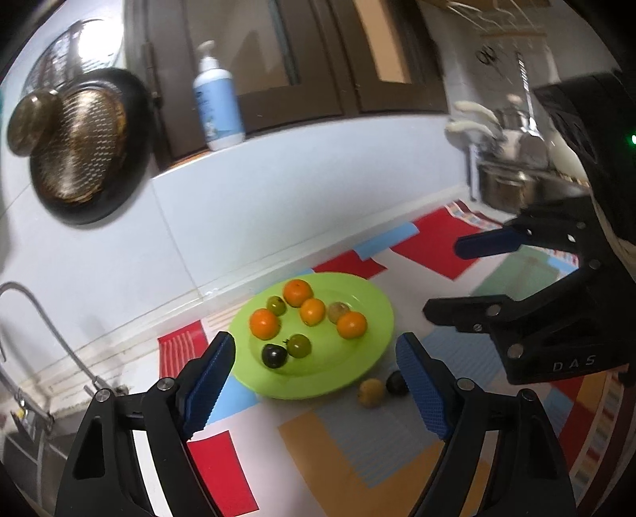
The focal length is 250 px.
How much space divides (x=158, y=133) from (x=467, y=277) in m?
0.537

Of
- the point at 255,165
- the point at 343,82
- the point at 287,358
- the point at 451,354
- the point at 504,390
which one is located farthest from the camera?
the point at 343,82

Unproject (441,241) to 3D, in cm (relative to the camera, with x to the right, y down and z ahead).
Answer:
(24.1, -5.3, 42.1)

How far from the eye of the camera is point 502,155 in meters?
0.431

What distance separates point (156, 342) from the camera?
329 mm

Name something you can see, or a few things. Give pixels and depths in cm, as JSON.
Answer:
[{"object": "yellow fruit", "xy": [371, 391], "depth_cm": 19.5}]

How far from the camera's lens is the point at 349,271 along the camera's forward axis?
0.401 metres

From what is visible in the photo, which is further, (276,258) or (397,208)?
(397,208)

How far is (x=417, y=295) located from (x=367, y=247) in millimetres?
150

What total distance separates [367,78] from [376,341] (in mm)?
513

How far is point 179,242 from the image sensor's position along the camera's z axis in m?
0.315

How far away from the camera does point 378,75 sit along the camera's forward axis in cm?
40.5

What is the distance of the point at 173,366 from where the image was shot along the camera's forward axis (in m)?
0.282

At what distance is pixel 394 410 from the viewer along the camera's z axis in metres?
0.191

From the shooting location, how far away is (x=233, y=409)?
22.5 cm

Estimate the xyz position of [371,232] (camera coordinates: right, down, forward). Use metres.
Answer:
(0.106, -0.071, 0.448)

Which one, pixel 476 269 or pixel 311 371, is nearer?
pixel 311 371

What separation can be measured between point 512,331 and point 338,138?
1.258 ft
